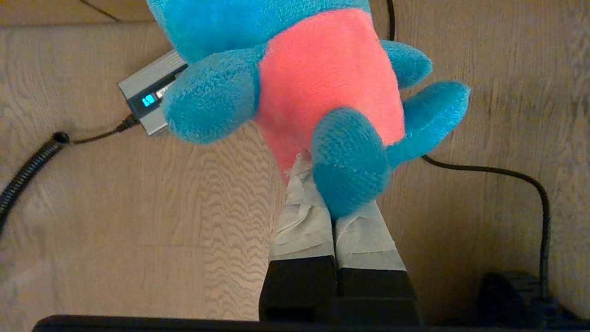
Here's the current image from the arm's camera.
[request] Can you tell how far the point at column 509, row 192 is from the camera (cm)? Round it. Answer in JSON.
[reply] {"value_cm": 55}
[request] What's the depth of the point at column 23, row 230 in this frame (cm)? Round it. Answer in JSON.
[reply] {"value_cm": 60}
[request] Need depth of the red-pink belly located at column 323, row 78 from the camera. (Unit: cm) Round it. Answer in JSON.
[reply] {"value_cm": 12}
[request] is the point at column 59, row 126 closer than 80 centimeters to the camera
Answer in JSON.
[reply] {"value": true}
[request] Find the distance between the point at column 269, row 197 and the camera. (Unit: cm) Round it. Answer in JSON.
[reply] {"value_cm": 57}
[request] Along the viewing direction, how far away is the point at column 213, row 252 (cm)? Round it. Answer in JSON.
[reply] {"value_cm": 59}
